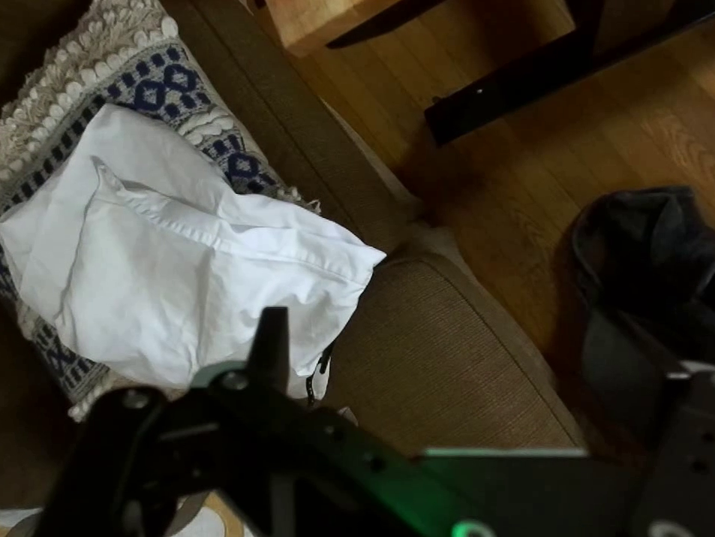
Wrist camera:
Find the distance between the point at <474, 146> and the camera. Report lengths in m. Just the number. 1.074
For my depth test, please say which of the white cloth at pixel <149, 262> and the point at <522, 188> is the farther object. point at <522, 188>
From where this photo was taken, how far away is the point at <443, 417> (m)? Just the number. 0.632
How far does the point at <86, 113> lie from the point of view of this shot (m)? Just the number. 0.605
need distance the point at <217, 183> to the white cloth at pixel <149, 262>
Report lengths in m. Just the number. 0.118
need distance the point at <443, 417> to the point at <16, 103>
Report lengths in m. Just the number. 0.637
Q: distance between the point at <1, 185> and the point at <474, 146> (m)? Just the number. 0.793
